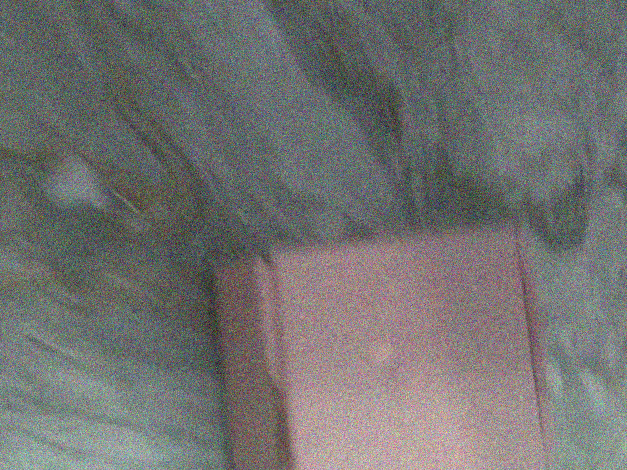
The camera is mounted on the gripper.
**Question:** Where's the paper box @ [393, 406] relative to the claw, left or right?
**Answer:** Right.

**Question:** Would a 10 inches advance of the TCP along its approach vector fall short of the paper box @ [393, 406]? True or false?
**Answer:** False.

